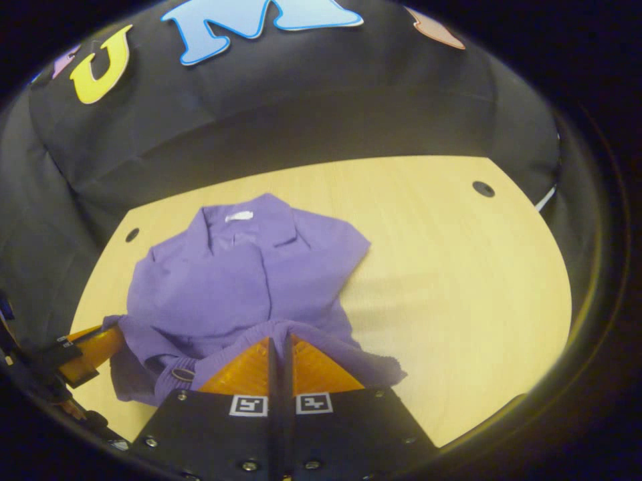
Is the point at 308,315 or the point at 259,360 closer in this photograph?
the point at 259,360

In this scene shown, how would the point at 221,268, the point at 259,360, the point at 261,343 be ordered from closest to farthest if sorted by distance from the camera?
the point at 259,360 → the point at 261,343 → the point at 221,268

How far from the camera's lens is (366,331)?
222 millimetres

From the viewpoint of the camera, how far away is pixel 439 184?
380 millimetres

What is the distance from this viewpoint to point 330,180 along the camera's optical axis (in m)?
0.432

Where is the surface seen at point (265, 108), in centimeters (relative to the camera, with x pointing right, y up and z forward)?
(-9.5, 29.9, 34.1)

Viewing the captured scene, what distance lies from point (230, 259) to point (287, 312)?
0.124m

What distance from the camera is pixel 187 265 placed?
0.986 ft

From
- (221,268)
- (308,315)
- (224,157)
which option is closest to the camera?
(308,315)

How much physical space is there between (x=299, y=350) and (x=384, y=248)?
8.63 inches

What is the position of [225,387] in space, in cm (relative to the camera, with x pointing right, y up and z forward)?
(-3.9, -7.6, 6.8)

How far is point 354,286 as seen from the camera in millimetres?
264

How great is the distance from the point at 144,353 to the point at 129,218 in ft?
2.063

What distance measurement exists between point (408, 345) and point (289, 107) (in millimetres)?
477

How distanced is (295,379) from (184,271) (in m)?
0.285

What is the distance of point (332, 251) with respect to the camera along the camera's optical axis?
0.267m

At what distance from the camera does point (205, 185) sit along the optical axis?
1.632 ft

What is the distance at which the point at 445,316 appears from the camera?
216 millimetres

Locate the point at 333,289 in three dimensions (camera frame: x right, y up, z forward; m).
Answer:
(0.015, -0.060, 0.227)

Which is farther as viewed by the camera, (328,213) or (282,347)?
(328,213)

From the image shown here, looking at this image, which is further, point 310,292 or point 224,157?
point 224,157

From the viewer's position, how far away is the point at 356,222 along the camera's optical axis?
34.2 cm

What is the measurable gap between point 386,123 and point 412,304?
0.399 meters
